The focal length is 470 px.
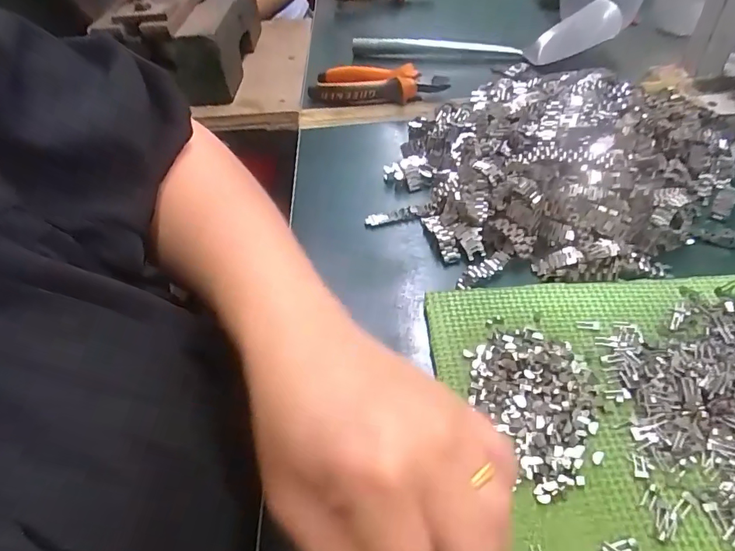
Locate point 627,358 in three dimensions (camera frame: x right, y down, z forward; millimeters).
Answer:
(150, 48, 267)

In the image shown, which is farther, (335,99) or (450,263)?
(335,99)

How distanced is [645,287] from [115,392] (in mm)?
311

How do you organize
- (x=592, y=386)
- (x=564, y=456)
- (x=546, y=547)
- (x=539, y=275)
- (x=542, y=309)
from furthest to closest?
1. (x=539, y=275)
2. (x=542, y=309)
3. (x=592, y=386)
4. (x=564, y=456)
5. (x=546, y=547)

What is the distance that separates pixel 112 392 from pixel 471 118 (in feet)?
1.232

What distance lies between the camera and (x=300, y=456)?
0.516 ft

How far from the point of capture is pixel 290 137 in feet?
1.839

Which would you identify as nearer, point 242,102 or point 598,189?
point 598,189

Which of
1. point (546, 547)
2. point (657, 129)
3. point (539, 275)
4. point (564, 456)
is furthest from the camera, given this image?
point (657, 129)

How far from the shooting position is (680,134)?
1.291 feet

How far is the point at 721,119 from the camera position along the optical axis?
455 mm

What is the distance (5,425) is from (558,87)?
46.3 centimetres

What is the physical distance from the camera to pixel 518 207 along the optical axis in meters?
0.341

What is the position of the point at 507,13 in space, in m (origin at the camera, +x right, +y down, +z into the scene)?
(0.250, -0.467, 0.839)

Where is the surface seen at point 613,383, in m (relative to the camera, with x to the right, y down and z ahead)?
(0.137, 0.060, 0.258)

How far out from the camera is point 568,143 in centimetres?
36.3

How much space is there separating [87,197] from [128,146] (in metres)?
0.041

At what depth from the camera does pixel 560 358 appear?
0.265 m

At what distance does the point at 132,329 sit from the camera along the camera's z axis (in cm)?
18.3

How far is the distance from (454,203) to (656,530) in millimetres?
236

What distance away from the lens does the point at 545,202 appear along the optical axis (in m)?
0.334

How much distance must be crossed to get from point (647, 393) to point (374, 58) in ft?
1.726

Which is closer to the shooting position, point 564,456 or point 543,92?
point 564,456
